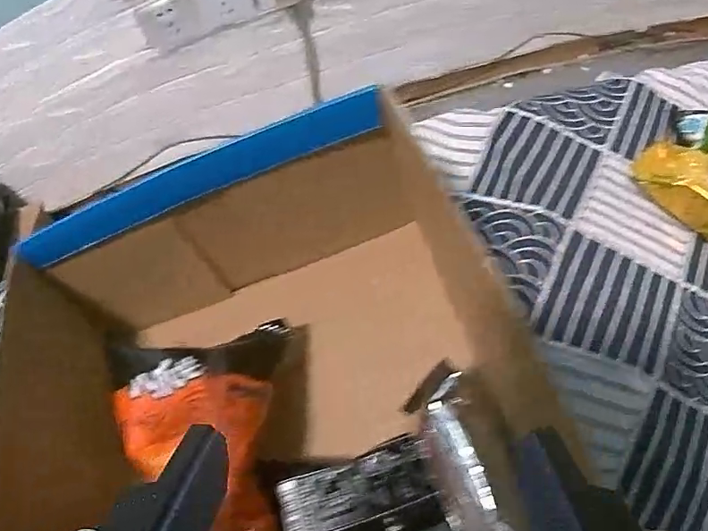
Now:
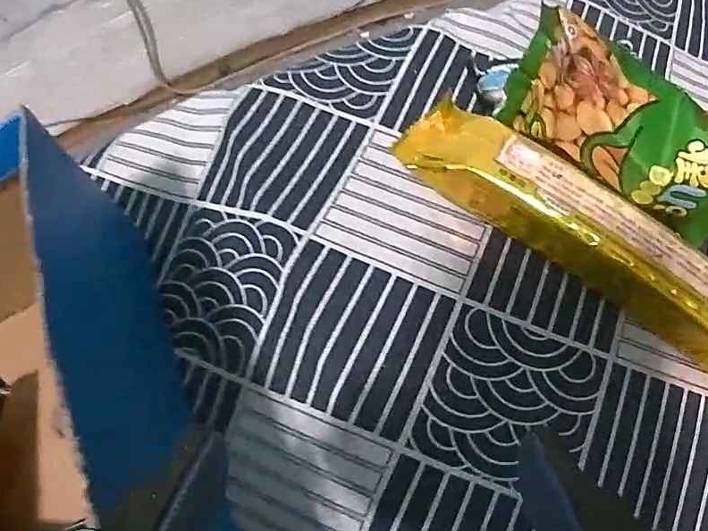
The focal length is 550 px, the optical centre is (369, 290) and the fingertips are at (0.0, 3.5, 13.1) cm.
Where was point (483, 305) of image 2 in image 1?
[696, 287]
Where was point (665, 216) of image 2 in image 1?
out of view
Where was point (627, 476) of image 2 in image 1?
out of view
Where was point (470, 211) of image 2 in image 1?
[680, 220]
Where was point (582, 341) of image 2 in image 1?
out of view
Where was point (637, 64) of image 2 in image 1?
out of view
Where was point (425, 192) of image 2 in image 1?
[646, 203]
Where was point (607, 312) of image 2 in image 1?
out of view
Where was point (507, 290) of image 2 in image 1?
out of view
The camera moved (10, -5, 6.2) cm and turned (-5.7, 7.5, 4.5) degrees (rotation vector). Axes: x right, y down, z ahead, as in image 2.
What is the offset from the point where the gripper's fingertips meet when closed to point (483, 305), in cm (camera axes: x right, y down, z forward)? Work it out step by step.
Match in image 1: (696, 287)
Lens distortion: too large to triangulate
Depth by eye ≈ 23.9 cm
Right of the camera ≈ 5.1 cm
Down from the camera ≈ 0.6 cm
From the fingertips = (right, down, depth) - fingertips = (5.1, 0.6, 23.9) - (0.0, 3.5, 13.1) = (5.1, -2.9, 10.8) cm
Between the fingers? no
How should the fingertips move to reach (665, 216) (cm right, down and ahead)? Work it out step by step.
Match in image 1: out of view, so can't triangulate
Depth by eye ≈ 21.6 cm
Right of the camera ≈ 13.1 cm
Down from the camera ≈ -3.3 cm
From the fingertips = (right, down, depth) - fingertips = (13.1, -3.3, 21.6) - (0.0, 3.5, 13.1) = (13.1, -6.8, 8.5) cm
Between the fingers? no
